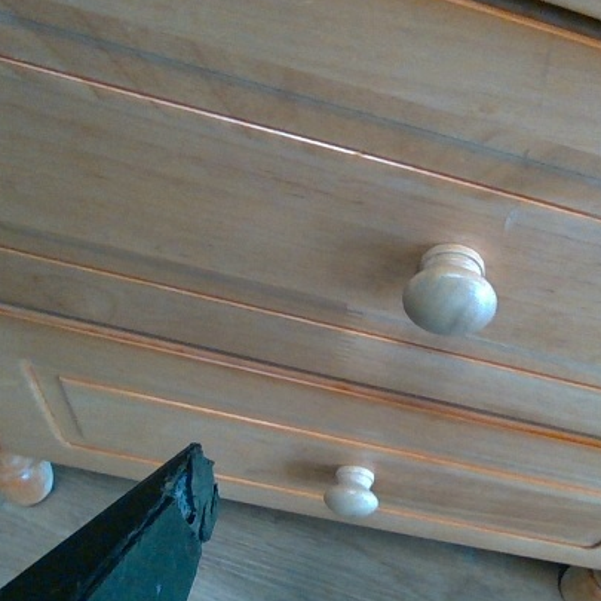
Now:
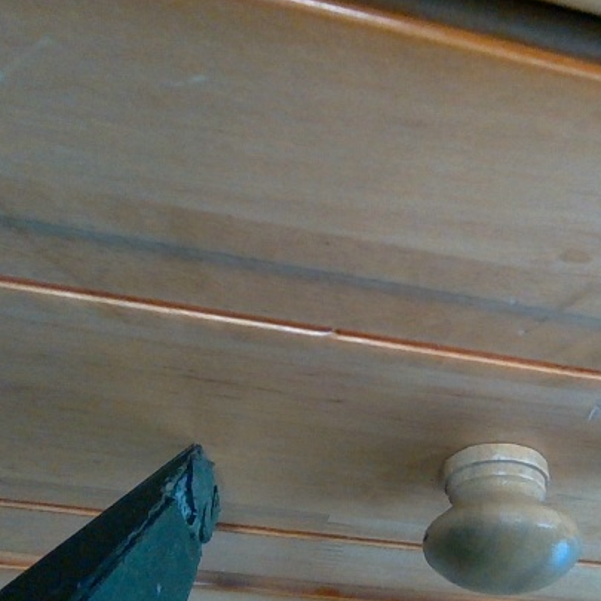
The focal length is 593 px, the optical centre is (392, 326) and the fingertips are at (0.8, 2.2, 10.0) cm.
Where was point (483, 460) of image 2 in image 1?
[443, 252]
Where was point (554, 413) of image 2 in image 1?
[485, 221]
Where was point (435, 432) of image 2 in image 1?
[416, 232]
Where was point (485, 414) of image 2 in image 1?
[445, 219]
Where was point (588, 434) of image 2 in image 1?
[507, 240]
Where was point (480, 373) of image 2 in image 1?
[441, 186]
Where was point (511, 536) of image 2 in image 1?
[451, 281]
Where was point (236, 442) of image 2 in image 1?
[297, 233]
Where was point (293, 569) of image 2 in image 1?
[319, 361]
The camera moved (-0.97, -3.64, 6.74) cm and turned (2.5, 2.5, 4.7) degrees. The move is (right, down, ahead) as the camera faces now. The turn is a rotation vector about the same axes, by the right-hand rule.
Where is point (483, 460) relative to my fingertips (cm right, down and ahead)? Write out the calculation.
Same point in image 1: (443, 252)
Lens distortion: small
With the camera's turn undone = (443, 252) rotated by (-2.5, -2.5, -4.7) degrees = (412, 275)
Disparity in y = 275 - 460 = -185 px
Pixels from centre = 275 - 326 = -51 px
Depth = (focal length * move down - pixels from centre * move ahead) / disparity = (593 * (-3.64) - (-51) * 6.74) / (-185) = (-2158.52 - (-343.74)) / (-185) = -1814.78 / (-185) = 9.8 cm
Right of the camera = (x - centre x) * depth / focal length = (483 - 392) * 9.8 / 593 = 1.5 cm
Down from the camera = (y - centre y) * depth / focal length = (460 - 326) * 9.8 / 593 = 2.2 cm
Offset = (right, down, depth) - fingertips = (1.5, 2.2, 9.8) - (0.8, 2.2, 10.0) = (0.7, 0.0, -0.2) cm
Is that point where the fingertips would close? yes
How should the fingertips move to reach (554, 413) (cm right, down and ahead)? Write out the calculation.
Same point in image 1: (485, 221)
Lens distortion: small
With the camera's turn undone = (485, 221) rotated by (-2.5, -2.5, -4.7) degrees = (450, 242)
Disparity in y = 242 - 413 = -171 px
Pixels from centre = 242 - 326 = -84 px
Depth = (focal length * move down - pixels from centre * move ahead) / disparity = (593 * (-3.64) - (-84) * 6.74) / (-171) = (-2158.52 - (-566.16)) / (-171) = -1592.36 / (-171) = 9.3 cm
Right of the camera = (x - centre x) * depth / focal length = (554 - 392) * 9.3 / 593 = 2.5 cm
Down from the camera = (y - centre y) * depth / focal length = (413 - 326) * 9.3 / 593 = 1.4 cm
Offset = (right, down, depth) - fingertips = (2.5, 1.4, 9.3) - (0.8, 2.2, 10.0) = (1.7, -0.8, -0.7) cm
Is that point where the fingertips would close? maybe
